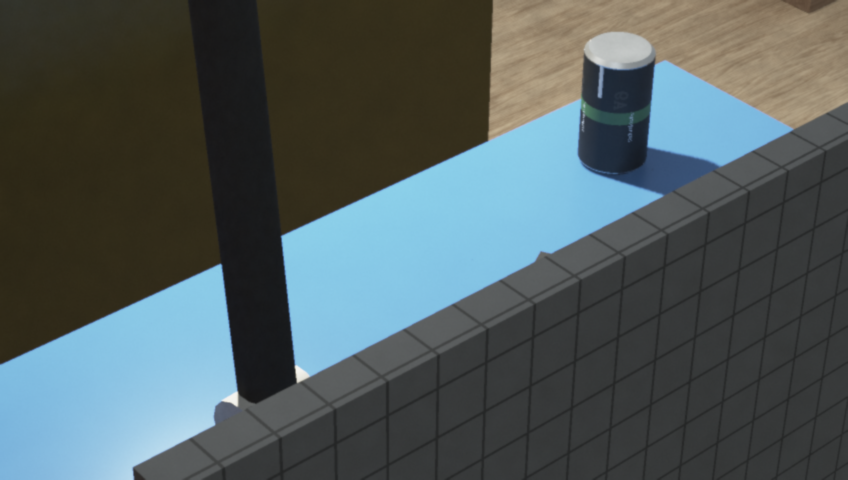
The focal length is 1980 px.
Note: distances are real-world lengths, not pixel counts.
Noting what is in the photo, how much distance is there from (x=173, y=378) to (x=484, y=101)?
2.657 feet

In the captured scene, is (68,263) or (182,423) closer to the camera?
(182,423)

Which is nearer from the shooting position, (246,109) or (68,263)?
(246,109)

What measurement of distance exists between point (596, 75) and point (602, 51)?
23mm

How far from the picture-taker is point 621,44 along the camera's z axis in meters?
1.827

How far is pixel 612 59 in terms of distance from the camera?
1.804 m

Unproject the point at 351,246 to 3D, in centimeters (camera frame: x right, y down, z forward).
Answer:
(-6.5, 0.6, 177.0)

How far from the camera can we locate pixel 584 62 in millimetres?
1826

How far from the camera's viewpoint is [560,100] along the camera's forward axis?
146.06 inches

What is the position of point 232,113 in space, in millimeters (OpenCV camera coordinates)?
(-122, -81, 1261)

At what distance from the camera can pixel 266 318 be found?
1.344m

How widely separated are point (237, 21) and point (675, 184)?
72.4 centimetres

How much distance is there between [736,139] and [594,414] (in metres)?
1.150

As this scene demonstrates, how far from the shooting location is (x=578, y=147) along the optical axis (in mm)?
1882

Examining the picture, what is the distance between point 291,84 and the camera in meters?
2.101

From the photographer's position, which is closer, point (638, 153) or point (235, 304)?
point (235, 304)

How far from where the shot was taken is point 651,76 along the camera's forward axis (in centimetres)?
182.2
